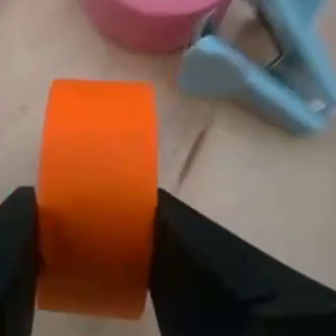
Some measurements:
**Question:** Find the distance between the upright orange tape roll at (95,193) and the camera. Answer in mm. Roughly is fine. Leave out the unit.
**Answer:** 97

**Question:** What's the spatial distance between the upright orange tape roll at (95,193) and pixel (75,299), in mm? Roughly is fine. Leave out the unit.
**Answer:** 26

**Question:** Tell me the distance from the viewpoint to pixel (75,299). Answer in mm. Roughly is fine. Leave out the unit.
**Answer:** 105

**Question:** the depth at pixel (315,227), in mm? Roughly is fine. Leave out the unit.
**Answer:** 173

**Question:** Compute the depth of pixel (179,92) in camera coordinates. Answer in mm. Roughly is fine. Leave out the unit.
**Answer:** 180

**Question:** farther from camera: pixel (312,208) than pixel (68,190)? Yes or no?
**Answer:** Yes

**Question:** How far apart are pixel (312,208) and pixel (270,120) in real space, point to point, in mm? Roughly is fine. Leave out the unit.
**Answer:** 34

